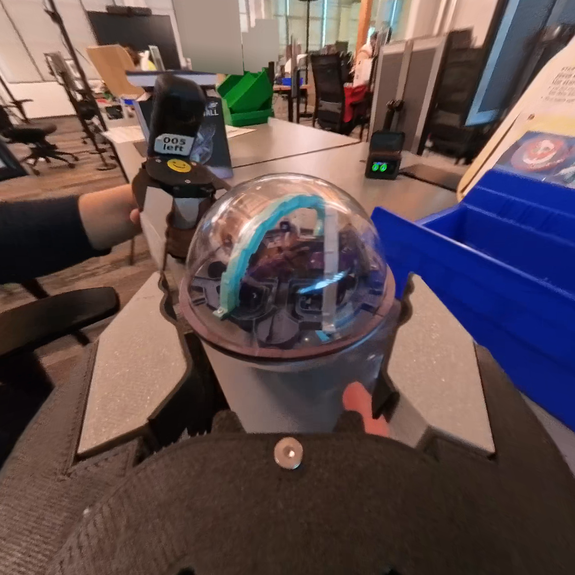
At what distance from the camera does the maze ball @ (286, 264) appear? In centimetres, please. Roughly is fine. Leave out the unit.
14
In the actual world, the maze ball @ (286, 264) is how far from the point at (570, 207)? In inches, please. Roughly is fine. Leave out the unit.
14
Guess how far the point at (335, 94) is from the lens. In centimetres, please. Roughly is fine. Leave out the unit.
245
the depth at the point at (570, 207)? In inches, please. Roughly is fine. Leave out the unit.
11
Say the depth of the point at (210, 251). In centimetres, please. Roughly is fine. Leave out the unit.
15
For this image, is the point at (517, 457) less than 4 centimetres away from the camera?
no
